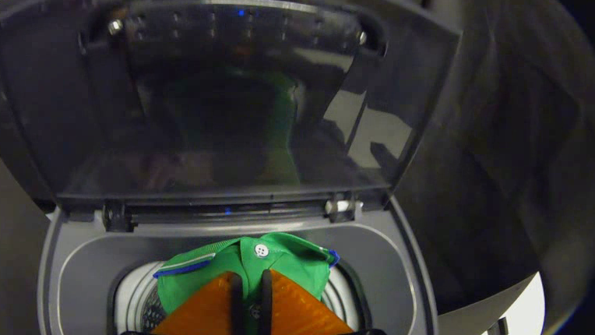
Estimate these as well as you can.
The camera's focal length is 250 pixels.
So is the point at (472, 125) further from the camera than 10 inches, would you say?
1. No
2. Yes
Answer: 2.
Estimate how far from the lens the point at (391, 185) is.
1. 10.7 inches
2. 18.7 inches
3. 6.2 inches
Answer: 1.
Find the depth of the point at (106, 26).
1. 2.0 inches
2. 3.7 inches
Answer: 2.
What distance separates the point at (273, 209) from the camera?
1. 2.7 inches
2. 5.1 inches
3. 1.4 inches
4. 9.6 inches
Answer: 4.
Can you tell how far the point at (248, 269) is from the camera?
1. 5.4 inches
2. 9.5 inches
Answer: 1.
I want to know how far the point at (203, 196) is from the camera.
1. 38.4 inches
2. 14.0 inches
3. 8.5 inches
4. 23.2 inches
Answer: 3.
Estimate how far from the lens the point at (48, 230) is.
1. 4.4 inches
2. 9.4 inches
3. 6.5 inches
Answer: 3.
